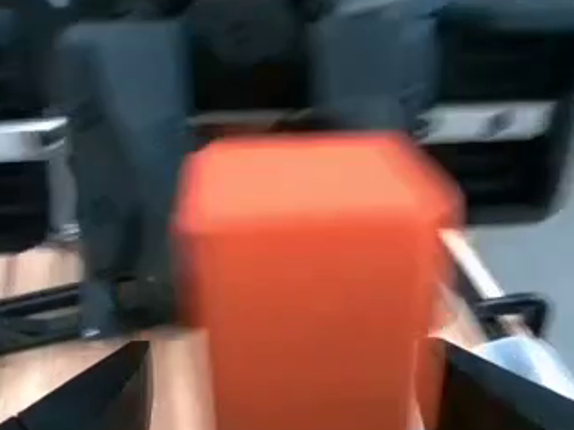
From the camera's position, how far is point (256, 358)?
8.1 centimetres

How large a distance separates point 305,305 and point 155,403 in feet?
1.899

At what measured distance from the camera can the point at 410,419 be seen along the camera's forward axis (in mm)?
88

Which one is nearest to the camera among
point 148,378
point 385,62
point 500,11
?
point 148,378

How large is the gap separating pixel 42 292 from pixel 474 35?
65.5cm

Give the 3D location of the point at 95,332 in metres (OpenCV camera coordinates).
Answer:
(-0.223, 0.137, 0.661)

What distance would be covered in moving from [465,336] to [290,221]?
0.633m

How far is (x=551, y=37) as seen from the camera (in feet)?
0.582

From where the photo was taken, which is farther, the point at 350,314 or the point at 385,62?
the point at 385,62

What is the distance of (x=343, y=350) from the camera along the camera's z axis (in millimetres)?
81

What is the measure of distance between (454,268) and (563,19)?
1.876ft

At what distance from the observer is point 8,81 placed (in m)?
0.158

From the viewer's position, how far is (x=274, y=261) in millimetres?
75

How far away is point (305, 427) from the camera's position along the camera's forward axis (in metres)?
0.086

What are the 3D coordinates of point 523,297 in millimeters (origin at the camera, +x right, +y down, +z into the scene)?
(256, 92, 661)

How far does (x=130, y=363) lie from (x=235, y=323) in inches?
0.94

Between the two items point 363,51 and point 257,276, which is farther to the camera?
point 363,51

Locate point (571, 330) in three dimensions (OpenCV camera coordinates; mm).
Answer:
(807, 335, 1737)

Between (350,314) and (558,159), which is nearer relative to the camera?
(350,314)

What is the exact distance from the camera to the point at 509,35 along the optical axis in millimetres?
178

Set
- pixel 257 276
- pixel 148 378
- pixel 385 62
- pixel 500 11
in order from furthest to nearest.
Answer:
pixel 500 11, pixel 385 62, pixel 148 378, pixel 257 276

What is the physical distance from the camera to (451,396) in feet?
0.300

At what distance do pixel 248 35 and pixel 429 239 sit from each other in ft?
0.343
